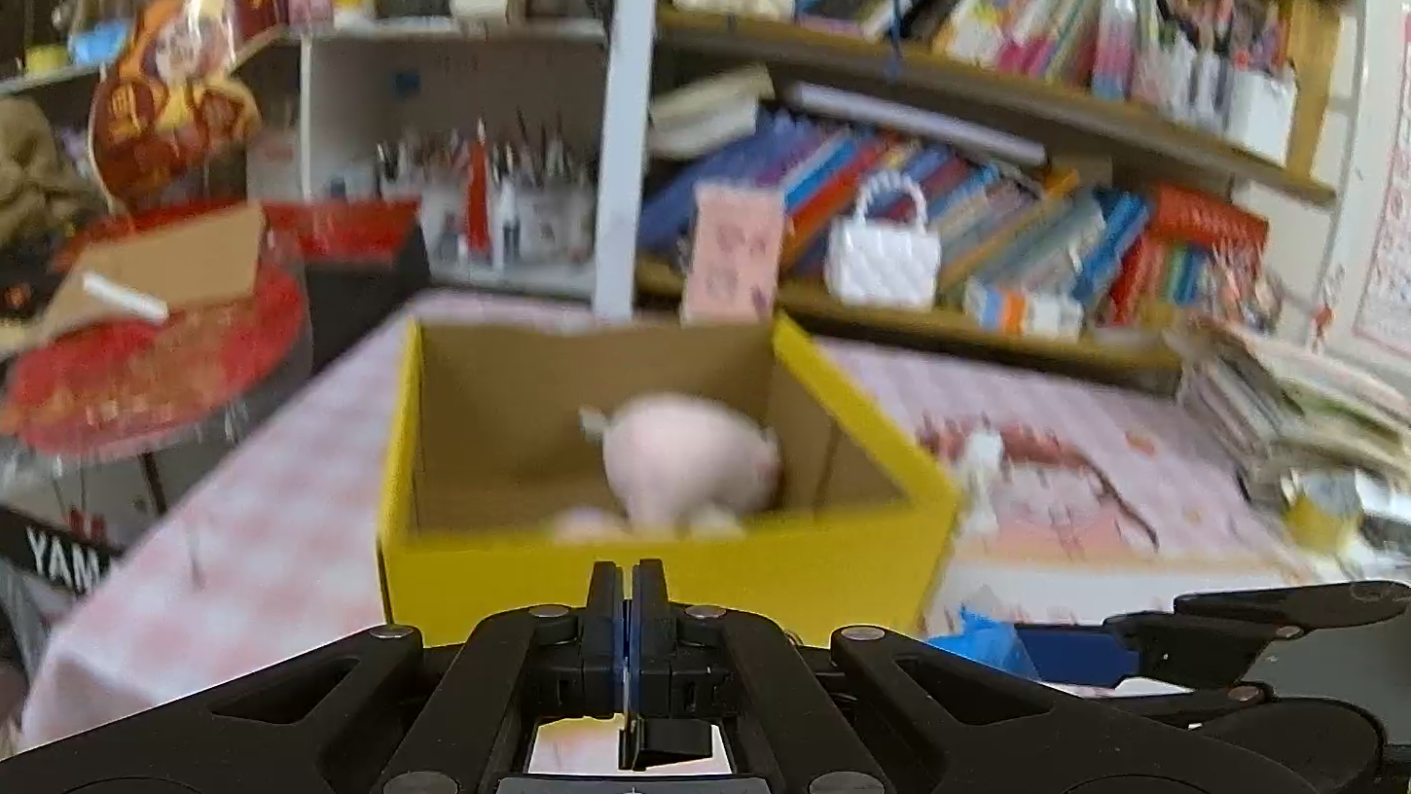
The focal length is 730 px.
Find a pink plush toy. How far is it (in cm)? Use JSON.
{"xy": [683, 461], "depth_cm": 41.3}
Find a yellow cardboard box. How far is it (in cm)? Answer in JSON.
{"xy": [488, 449], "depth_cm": 46.1}
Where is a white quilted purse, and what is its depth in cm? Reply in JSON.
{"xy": [878, 264], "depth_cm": 75.0}
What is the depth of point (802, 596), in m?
0.29
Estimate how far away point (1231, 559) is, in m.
0.44
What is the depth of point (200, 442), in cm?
50.1
